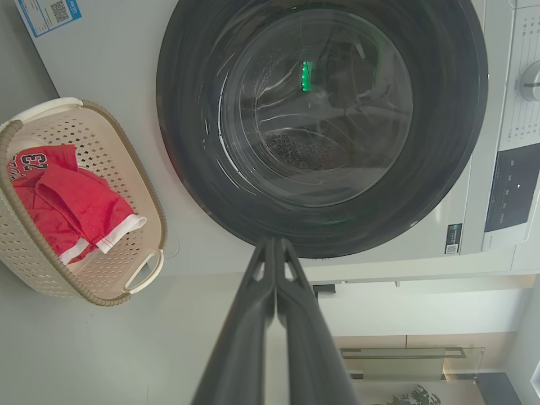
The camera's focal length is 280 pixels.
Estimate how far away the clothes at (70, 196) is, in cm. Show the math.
Real span ≈ 18.1 cm
Edge pixels: (34, 147), (110, 249)
Apparent span = √((110 - 34)² + (249 - 147)²) = 127 px
Depth = focal length · real span / apparent span = 280 · 18.1 / 127 = 39.9 cm
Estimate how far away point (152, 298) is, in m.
0.703
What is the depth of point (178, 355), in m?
0.799
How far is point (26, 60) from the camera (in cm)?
41.6
